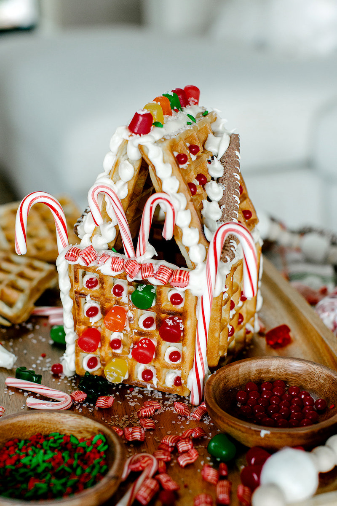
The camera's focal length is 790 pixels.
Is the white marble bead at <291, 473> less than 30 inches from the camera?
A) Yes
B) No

A

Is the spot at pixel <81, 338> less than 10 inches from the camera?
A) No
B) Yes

A

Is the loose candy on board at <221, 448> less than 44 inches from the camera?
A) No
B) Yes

B

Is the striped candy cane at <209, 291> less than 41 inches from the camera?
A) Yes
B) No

A

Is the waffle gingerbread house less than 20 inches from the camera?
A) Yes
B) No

B

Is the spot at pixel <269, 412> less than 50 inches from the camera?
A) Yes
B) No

A

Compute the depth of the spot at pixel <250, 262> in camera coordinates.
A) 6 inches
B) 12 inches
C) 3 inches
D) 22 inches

D

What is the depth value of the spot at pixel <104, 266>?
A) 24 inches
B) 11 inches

A

